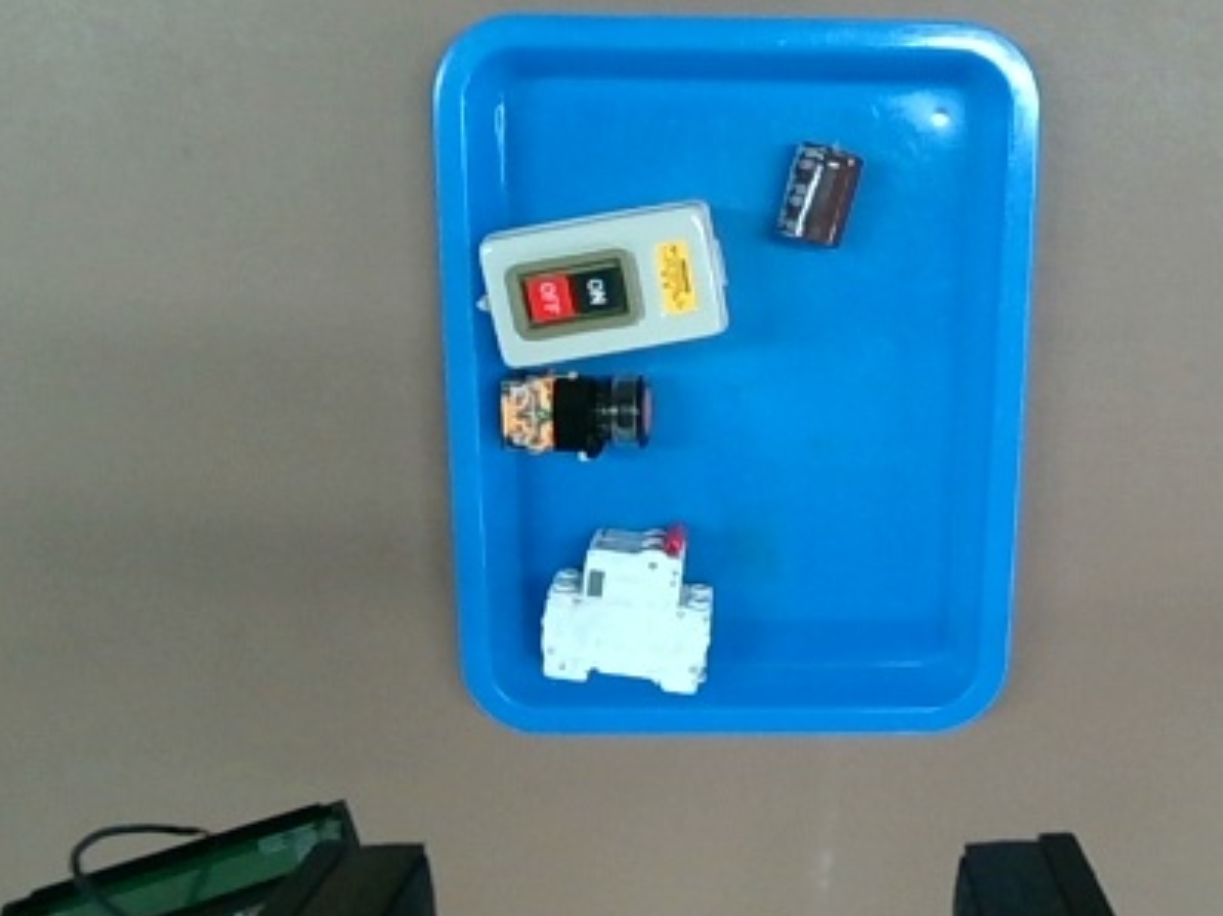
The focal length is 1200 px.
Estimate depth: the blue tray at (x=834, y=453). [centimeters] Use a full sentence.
Seen from the camera, the blue tray at (x=834, y=453) lies at a depth of 58.2 cm.
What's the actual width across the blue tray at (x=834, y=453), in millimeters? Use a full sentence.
The width across the blue tray at (x=834, y=453) works out to 263 mm.
